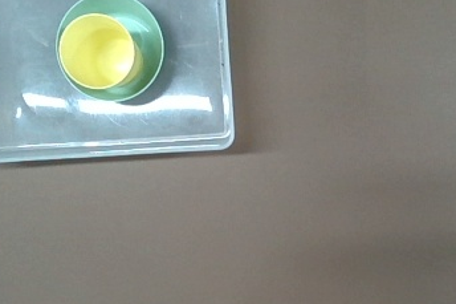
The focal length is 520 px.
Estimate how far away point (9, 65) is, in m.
0.610
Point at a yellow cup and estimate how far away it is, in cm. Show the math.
Location: (101, 57)
Edges: (80, 16), (114, 85)
Size in the image = √((114 - 80)² + (85 - 16)²) = 77 px
Physical size ≈ 7.7 cm
Depth = focal length × physical size / size in the image = 520 × 7.7 / 77 = 52.0 cm
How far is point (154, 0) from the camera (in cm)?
60.5
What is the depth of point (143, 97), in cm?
61.8
